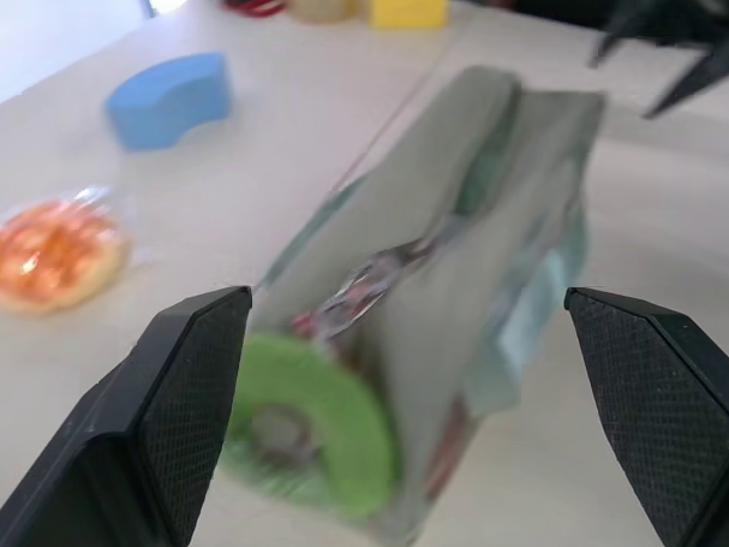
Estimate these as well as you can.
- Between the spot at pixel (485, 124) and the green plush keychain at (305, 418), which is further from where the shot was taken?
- That would be the spot at pixel (485, 124).
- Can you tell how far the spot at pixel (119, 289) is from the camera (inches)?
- Approximately 13.7 in.
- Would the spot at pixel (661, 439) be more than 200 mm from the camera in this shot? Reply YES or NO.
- NO
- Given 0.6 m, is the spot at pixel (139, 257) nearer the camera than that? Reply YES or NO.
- YES
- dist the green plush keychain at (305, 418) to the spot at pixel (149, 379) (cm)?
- Close to 9.3 cm.
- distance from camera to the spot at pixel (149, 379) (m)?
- It's about 0.064 m away.
